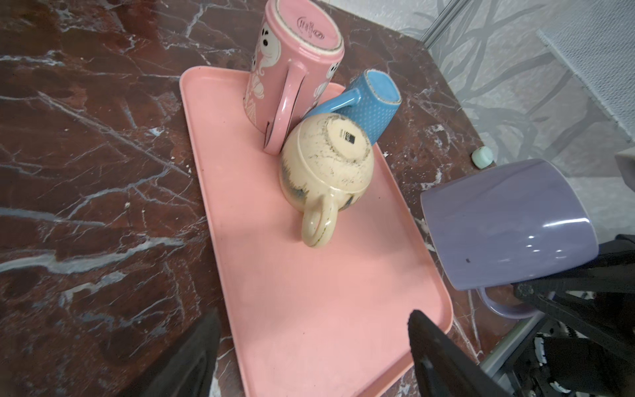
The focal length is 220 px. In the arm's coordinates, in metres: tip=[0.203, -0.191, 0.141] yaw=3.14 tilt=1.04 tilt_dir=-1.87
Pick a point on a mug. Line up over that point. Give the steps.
Mug: at (508, 230)
Going straight down, the gripper lands at: (247, 329)
Error right in the picture: about 0.139 m
Error up in the picture: about 0.054 m
Picture right, in the arm's axes = (cos(yaw), sin(yaw)) = (cos(3.14), sin(3.14)) = (-1.000, 0.002)
Picture up, in the arm's axes = (-sin(yaw), cos(yaw)) = (-0.002, -1.000)
Move = error right * picture right + error up * picture up = 0.139 * (-1.000, 0.002) + 0.054 * (-0.002, -1.000) = (-0.139, -0.054) m
Target = tip + move = (0.203, -0.191) + (-0.139, -0.054) = (0.064, -0.245) m
Distance to move = sqrt((-0.139)^2 + (-0.054)^2) = 0.149 m
Lined up before moving (within 0.02 m)? 0.149 >= 0.02, so no
